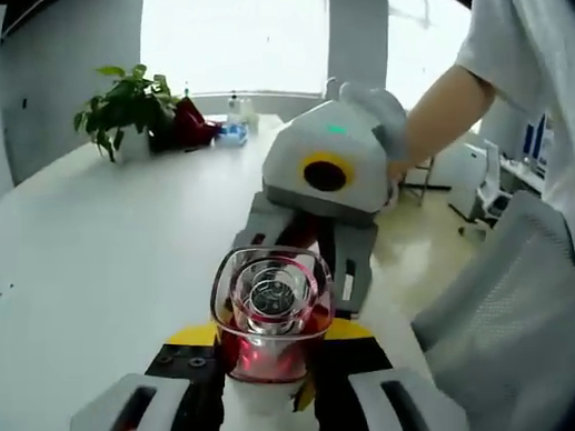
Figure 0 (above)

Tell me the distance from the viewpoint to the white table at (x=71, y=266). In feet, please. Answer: About 0.8 feet
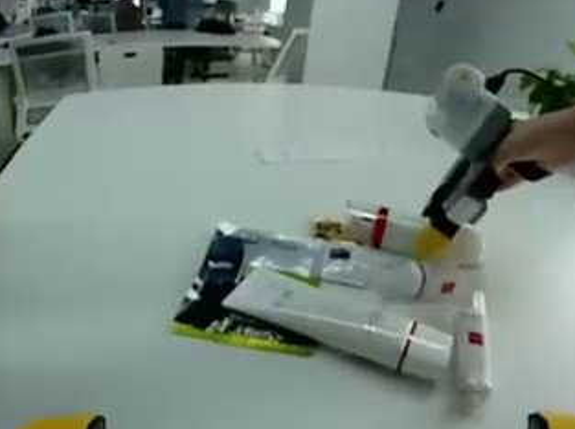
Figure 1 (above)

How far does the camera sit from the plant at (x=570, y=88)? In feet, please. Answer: About 2.6 feet
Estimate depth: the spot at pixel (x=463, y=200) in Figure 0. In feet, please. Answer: About 7.5 feet
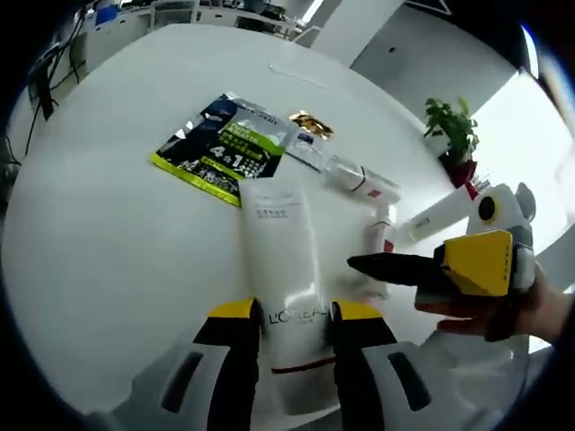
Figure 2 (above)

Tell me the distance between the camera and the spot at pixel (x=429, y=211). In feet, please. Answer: About 0.8 feet
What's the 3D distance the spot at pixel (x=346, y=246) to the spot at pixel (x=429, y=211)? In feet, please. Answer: About 0.5 feet
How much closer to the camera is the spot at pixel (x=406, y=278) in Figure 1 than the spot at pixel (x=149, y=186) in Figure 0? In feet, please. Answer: 0.4 feet
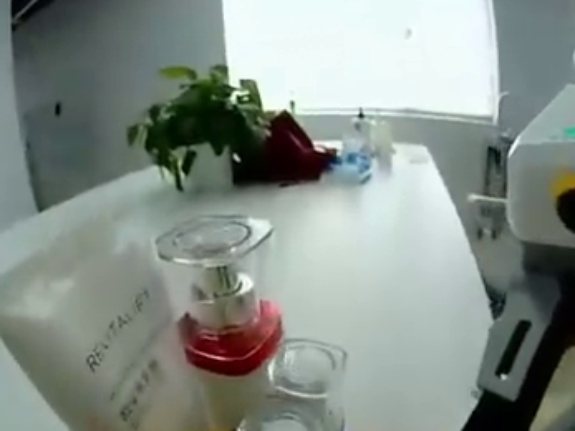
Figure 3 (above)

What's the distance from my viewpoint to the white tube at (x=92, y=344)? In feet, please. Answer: About 0.2 feet
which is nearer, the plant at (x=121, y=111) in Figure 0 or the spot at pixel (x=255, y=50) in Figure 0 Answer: The plant at (x=121, y=111) in Figure 0
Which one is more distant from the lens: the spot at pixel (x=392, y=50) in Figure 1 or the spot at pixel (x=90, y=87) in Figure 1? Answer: The spot at pixel (x=392, y=50) in Figure 1
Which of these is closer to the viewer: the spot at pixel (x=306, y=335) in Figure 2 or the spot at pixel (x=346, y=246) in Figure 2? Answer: The spot at pixel (x=306, y=335) in Figure 2
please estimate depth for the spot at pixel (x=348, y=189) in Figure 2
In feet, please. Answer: About 0.8 feet
